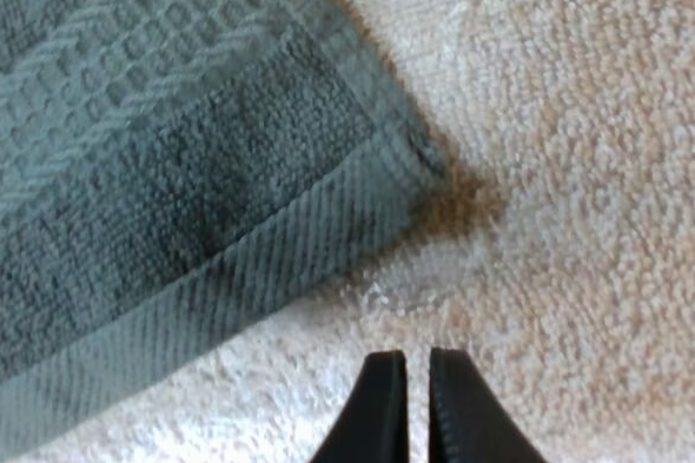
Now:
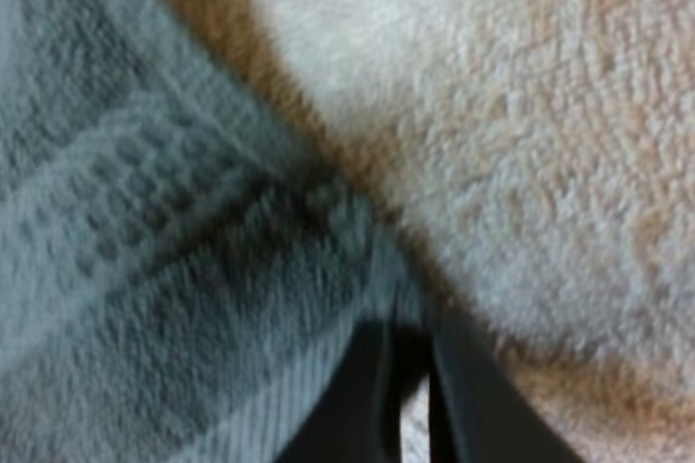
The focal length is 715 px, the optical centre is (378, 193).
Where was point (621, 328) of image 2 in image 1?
[463, 283]
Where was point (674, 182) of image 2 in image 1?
[512, 170]
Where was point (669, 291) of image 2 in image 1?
[501, 256]
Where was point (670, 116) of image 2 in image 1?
[513, 119]
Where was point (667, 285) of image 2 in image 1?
[500, 251]
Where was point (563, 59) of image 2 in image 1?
[441, 66]
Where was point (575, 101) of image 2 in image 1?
[446, 100]
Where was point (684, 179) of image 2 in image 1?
[520, 169]
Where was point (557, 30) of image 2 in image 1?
[439, 43]
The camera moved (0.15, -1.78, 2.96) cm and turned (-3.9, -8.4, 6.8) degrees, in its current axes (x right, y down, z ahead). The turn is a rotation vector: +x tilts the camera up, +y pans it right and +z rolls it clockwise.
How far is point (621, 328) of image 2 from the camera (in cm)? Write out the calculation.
In image 1: (463, 283)
Lens distortion: small
With the camera's turn undone = (463, 283) rotated by (3.9, 8.4, -6.8) degrees = (578, 219)
Disparity in y = 219 - 328 = -109 px
Pixels from centre = 219 - 193 = 26 px
Depth = (focal length * move down - pixels from centre * move ahead) / disparity = (715 * (-1.78) - 26 * 2.96) / (-109) = (-1272.7 - 76.96) / (-109) = -1349.66 / (-109) = 12.4 cm
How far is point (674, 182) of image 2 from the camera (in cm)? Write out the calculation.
In image 1: (512, 170)
Lens distortion: small
With the camera's turn undone = (512, 170) rotated by (3.9, 8.4, -6.8) degrees = (618, 96)
Disparity in y = 96 - 182 = -86 px
Pixels from centre = 96 - 193 = -97 px
Depth = (focal length * move down - pixels from centre * move ahead) / disparity = (715 * (-1.78) - (-97) * 2.96) / (-86) = (-1272.7 - (-287.12)) / (-86) = -985.58 / (-86) = 11.5 cm
